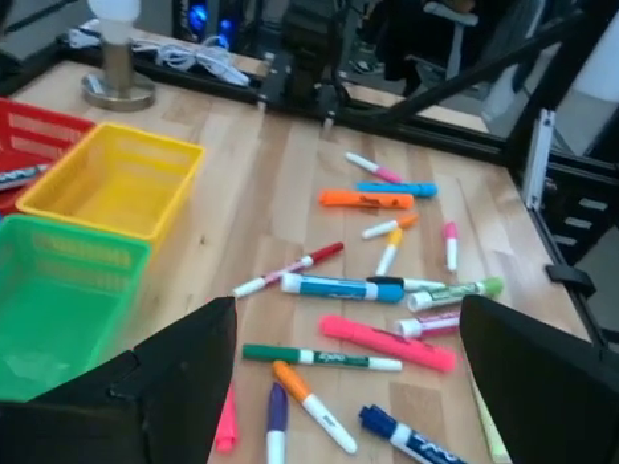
Operator: Quick check: fingertips to the red marker at (318,256), along the approach axis, how far?
Robot: 316 millimeters.
Operator: Please report the distance between the lens and the blue cap at (374,418).
Robot: 321 millimeters.
Operator: distance from fingertips to the blue marker at (298,284)?
Robot: 294 millimeters.
Operator: If I want the fingers aimed exactly at the blue cap at (374,418), how do I shift them without going forward?
Robot: Right by 34 millimeters, down by 178 millimeters.
Operator: Looking at the image, how far left or right of the fingertips is the red marker at (318,256)?
Robot: Left by 7 millimeters.
